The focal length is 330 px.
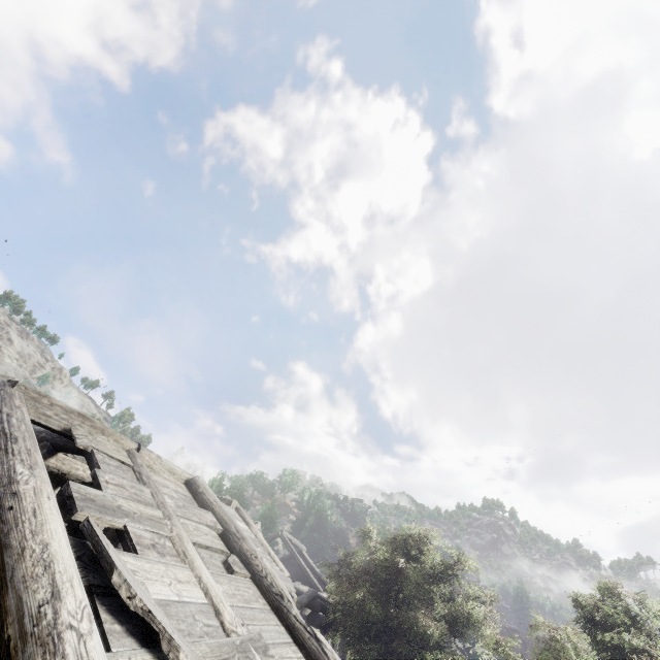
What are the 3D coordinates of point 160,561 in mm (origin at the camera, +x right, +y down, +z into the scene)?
(-2315, 3160, 4504)

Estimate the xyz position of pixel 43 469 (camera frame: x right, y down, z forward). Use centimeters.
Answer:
(-348, 170, 401)

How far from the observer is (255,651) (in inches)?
167

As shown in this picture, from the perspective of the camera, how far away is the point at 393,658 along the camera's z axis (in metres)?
12.5

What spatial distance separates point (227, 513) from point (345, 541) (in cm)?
5855

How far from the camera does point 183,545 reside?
17.3ft

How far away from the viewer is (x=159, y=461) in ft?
24.5

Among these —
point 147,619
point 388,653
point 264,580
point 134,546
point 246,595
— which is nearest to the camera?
point 147,619

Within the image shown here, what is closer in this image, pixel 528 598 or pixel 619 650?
pixel 619 650

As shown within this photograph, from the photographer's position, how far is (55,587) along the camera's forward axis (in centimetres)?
280

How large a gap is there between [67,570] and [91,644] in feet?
2.42

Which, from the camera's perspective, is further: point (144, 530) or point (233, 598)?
point (233, 598)

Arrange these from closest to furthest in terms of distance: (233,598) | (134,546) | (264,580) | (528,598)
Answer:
1. (134,546)
2. (233,598)
3. (264,580)
4. (528,598)

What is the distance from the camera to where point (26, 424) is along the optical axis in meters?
4.57

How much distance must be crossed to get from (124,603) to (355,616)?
1465 cm

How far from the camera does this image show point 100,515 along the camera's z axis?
438cm

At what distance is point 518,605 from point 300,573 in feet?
183

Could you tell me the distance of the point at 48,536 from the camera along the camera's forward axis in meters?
3.21

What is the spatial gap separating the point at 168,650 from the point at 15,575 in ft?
4.93

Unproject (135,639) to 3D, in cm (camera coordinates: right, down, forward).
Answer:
(-181, 289, 307)

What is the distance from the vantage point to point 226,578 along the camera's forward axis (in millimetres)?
5637

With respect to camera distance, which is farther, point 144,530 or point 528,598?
point 528,598

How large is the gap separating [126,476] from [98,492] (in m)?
1.20
